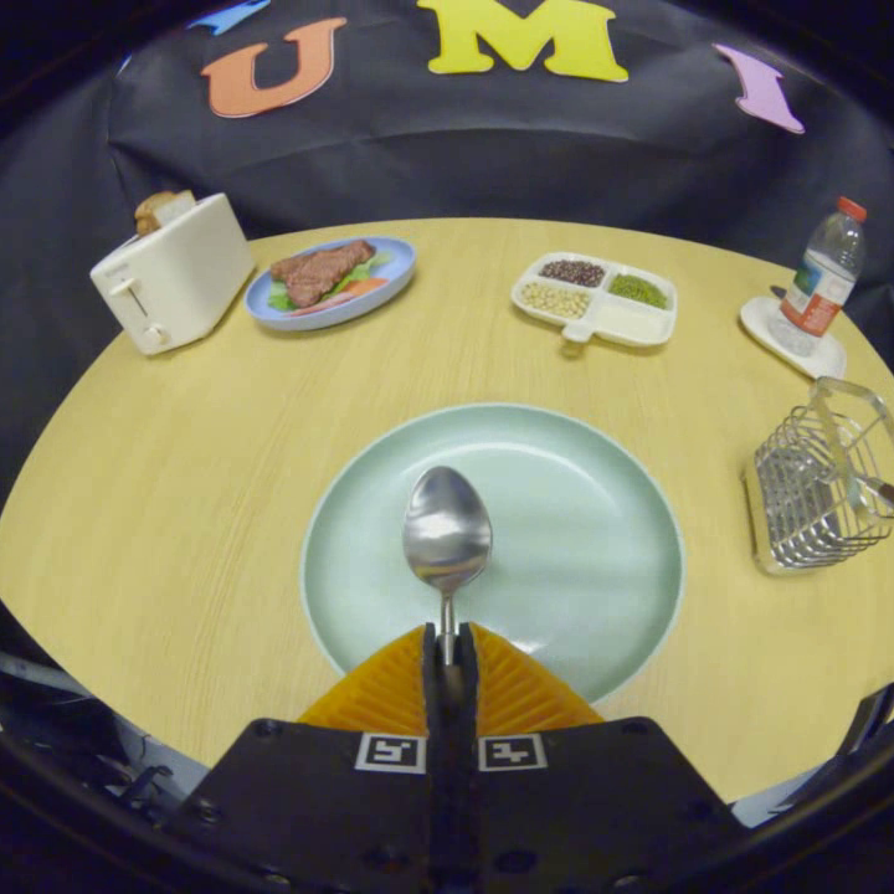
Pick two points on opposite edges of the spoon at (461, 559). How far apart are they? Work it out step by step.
True size ≈ 3.6 cm
Opposite edges: (416, 575), (491, 549)
Apparent size = √((491 - 416)² + (575 - 549)²) = 79 px
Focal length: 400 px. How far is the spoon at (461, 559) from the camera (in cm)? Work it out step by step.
Distance from the camera = focal length × true size / apparent size = 400 × 3.6 / 79 = 18.2 cm
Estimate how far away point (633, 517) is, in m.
0.21
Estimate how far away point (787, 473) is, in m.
0.18
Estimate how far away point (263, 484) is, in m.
0.25
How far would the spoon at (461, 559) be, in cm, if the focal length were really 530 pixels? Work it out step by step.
Distance from the camera = focal length × true size / apparent size = 530 × 3.6 / 79 = 24.2 cm
